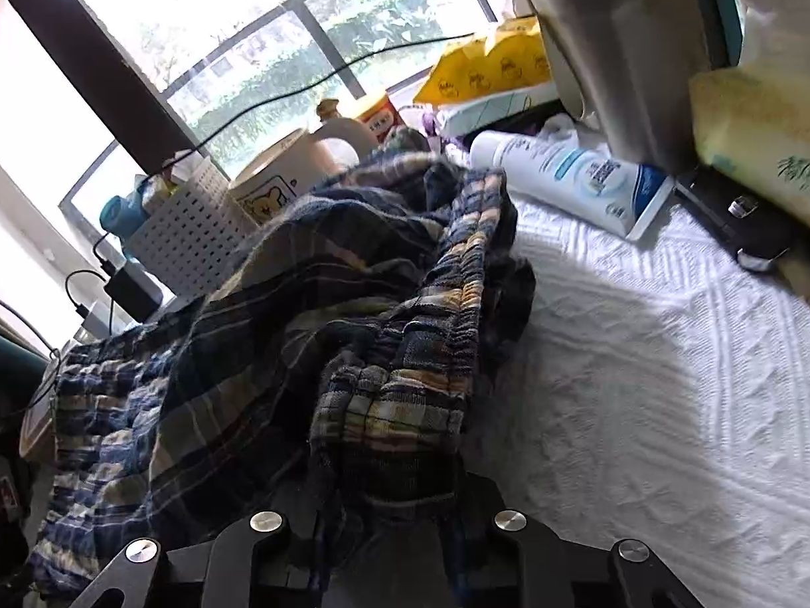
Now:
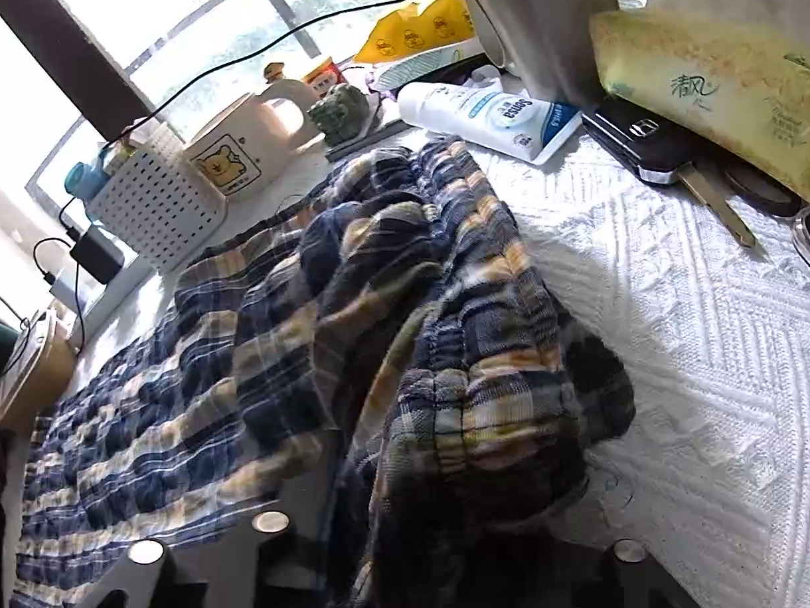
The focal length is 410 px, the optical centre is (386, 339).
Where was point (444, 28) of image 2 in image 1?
[511, 70]
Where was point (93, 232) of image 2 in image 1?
[130, 268]
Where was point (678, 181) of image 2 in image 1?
[775, 268]
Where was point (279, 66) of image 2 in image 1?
[334, 103]
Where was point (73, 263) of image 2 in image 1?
[107, 298]
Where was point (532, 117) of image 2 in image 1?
[623, 183]
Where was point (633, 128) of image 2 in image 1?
[732, 207]
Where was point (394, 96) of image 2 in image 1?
[463, 145]
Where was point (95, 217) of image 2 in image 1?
[133, 255]
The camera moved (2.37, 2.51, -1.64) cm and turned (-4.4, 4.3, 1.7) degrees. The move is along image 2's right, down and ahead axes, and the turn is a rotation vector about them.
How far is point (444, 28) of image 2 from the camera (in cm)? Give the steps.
Match in image 1: (511, 70)
Lens distortion: too large to triangulate
Estimated depth ~ 25.1 cm
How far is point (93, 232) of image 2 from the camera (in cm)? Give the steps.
Match in image 1: (130, 268)
Lens distortion: too large to triangulate
Estimated depth ~ 38.0 cm
